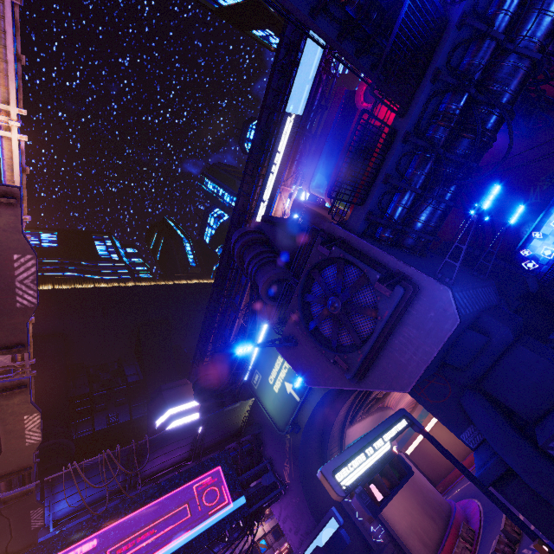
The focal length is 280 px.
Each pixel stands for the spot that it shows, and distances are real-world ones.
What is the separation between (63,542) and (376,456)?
57.9 feet

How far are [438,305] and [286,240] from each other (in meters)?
16.0

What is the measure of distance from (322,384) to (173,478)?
46.0 feet

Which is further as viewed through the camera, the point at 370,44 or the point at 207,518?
the point at 207,518

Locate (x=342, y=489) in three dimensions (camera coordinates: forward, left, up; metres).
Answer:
(7.67, -1.81, -5.89)

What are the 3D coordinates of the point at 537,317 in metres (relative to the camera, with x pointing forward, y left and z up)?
(20.25, -19.08, -2.94)

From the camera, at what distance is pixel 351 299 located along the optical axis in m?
10.7

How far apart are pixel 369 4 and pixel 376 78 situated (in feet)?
25.0

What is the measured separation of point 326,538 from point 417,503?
1407 centimetres

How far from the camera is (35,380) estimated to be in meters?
61.0

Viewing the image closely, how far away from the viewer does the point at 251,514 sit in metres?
20.8

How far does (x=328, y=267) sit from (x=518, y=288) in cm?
1506

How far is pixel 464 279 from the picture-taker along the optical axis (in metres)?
10.9

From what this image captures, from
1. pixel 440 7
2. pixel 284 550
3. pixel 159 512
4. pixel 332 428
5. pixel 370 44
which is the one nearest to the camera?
pixel 440 7

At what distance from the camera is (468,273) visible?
40.9 feet

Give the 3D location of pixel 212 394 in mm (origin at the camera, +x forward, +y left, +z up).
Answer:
(27328, 6362, -11572)

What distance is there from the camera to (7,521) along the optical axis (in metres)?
9.30

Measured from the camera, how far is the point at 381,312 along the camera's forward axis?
9328mm

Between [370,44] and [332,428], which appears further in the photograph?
[332,428]

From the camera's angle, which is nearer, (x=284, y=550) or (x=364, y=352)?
(x=364, y=352)

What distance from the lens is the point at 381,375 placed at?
10430 mm

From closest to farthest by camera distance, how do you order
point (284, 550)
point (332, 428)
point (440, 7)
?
point (440, 7) → point (332, 428) → point (284, 550)

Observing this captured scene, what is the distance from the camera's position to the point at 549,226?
21.2 m
